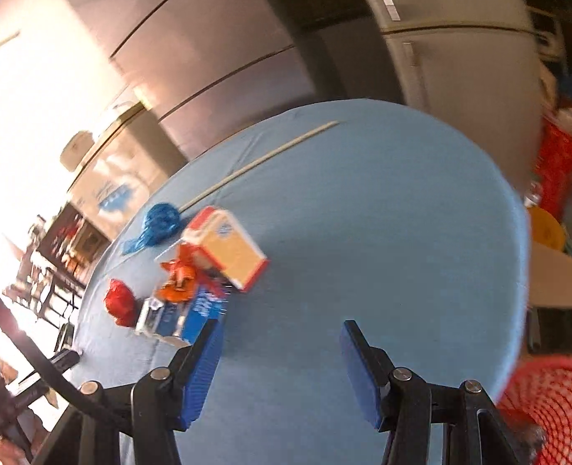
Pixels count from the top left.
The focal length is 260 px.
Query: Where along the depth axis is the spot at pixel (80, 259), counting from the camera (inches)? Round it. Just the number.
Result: 107
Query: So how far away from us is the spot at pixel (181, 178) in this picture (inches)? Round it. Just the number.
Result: 27
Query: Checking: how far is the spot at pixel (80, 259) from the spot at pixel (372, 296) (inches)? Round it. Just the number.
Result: 153
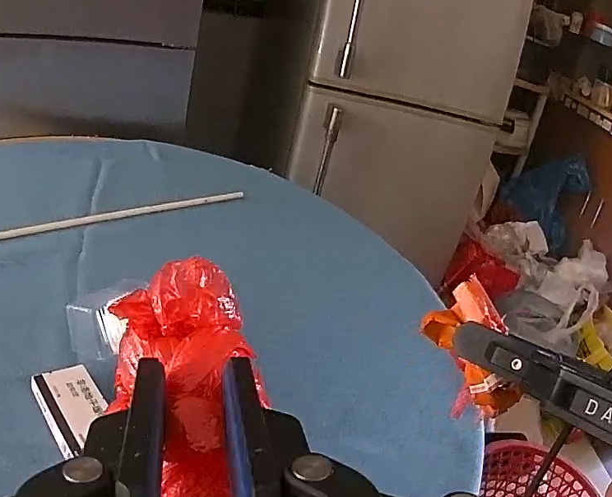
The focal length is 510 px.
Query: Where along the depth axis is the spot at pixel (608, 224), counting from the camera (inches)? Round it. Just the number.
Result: 55
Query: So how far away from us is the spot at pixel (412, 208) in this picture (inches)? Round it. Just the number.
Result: 48
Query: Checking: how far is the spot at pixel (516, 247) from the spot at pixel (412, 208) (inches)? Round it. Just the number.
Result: 14
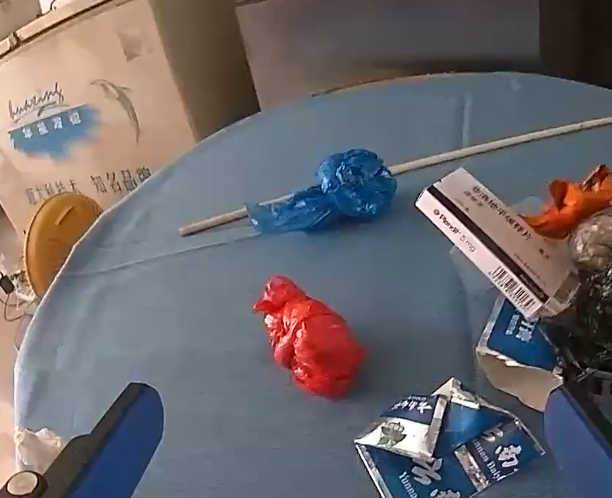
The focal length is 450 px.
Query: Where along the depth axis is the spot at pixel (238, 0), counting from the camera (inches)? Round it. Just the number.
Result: 31
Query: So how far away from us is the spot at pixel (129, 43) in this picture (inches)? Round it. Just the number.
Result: 38
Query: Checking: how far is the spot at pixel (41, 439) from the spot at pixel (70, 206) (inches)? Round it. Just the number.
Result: 39
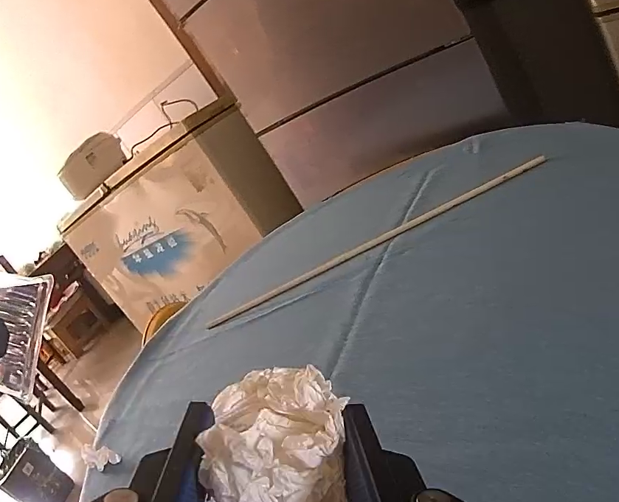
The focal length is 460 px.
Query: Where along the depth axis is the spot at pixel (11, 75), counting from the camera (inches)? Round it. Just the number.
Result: 91
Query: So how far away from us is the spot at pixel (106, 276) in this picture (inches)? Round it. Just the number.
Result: 76
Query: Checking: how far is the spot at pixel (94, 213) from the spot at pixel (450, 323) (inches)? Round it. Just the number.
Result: 64
